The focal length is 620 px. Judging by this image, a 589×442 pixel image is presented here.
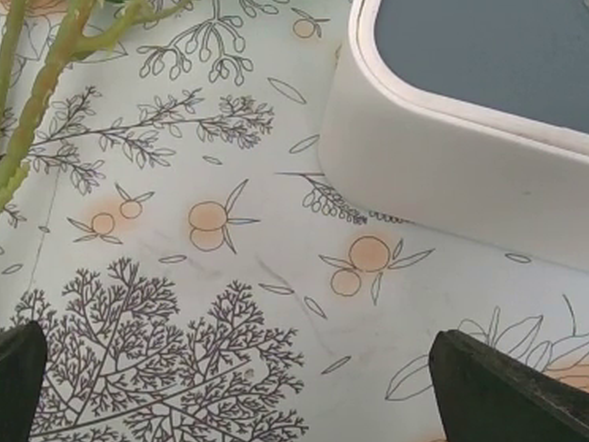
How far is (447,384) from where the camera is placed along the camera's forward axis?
14.1 centimetres

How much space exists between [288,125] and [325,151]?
2.2cm

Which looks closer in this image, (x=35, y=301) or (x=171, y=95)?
(x=35, y=301)

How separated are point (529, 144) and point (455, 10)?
0.033 meters

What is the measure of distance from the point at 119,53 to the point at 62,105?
2.5cm

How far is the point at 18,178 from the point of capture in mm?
159

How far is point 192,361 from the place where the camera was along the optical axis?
16.6 cm

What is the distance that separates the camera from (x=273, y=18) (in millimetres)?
203

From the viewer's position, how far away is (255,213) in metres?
0.182

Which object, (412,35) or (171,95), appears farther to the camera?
(171,95)

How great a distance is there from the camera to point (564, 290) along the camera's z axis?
18.3 cm

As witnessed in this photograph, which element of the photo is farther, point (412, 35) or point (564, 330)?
point (564, 330)

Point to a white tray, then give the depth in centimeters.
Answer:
(493, 124), 13.1 centimeters

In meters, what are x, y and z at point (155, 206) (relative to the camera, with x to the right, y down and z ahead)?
(-0.041, -0.004, 0.180)

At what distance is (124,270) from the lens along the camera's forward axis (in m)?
0.173

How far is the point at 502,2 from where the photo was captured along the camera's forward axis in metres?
0.140

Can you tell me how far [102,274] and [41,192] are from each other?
1.23 inches

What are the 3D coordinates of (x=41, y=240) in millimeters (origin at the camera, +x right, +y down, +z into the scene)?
(-73, 5, 173)
